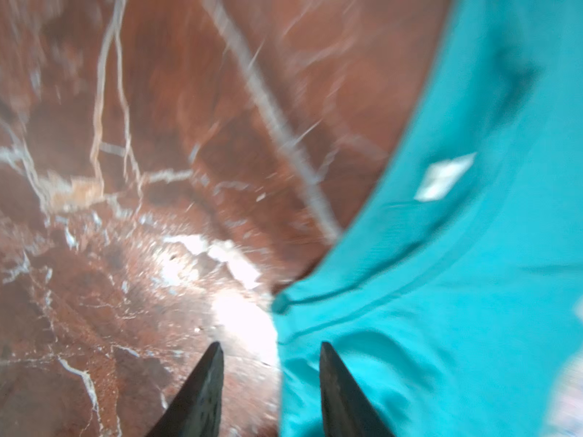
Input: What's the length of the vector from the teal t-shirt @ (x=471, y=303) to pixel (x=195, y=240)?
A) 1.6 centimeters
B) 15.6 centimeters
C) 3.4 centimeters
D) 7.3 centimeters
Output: B)
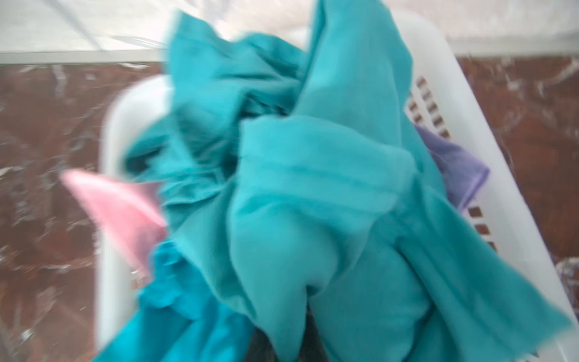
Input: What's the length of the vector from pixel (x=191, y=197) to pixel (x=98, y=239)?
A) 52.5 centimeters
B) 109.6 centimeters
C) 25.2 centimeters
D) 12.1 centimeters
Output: C)
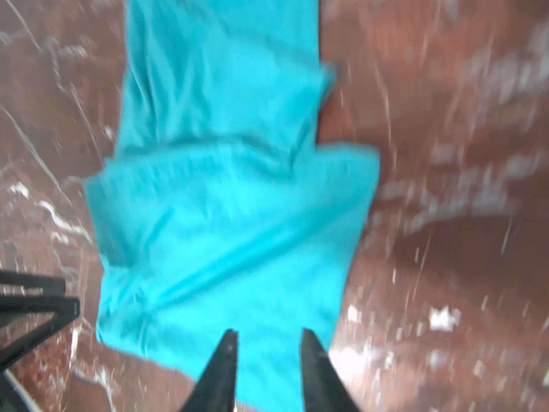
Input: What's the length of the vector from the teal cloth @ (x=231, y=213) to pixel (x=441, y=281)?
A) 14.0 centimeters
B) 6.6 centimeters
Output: A)
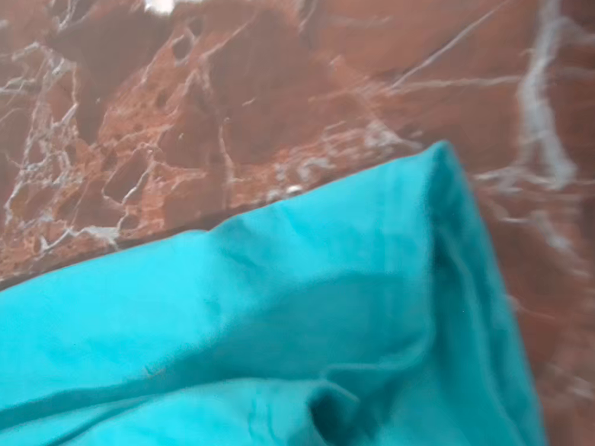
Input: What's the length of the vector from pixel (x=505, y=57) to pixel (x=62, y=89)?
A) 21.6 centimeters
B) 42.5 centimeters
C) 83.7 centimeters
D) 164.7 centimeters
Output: A)
